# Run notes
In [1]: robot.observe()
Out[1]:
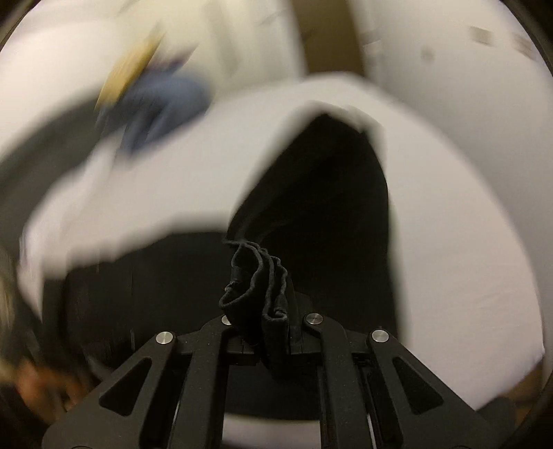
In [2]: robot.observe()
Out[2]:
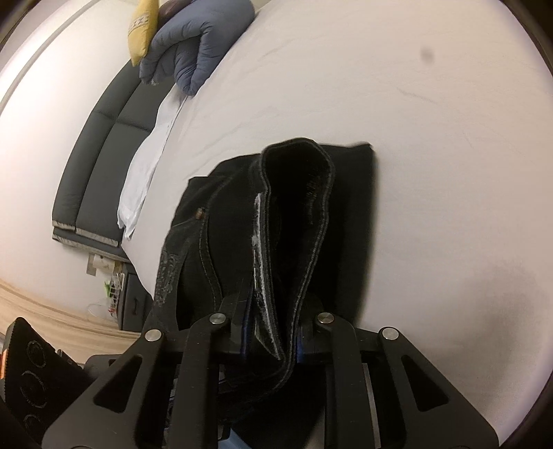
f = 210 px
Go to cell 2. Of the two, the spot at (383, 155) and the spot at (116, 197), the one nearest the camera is the spot at (383, 155).
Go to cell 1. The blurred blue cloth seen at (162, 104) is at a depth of 32.0 inches.
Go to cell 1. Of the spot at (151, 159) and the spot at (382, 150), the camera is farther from the spot at (151, 159).
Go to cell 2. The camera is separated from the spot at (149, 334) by 2.4 inches.
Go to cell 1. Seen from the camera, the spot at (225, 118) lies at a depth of 33.2 inches.
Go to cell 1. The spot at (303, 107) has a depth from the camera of 27.9 inches.
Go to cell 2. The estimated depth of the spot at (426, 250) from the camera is 3.8 inches.
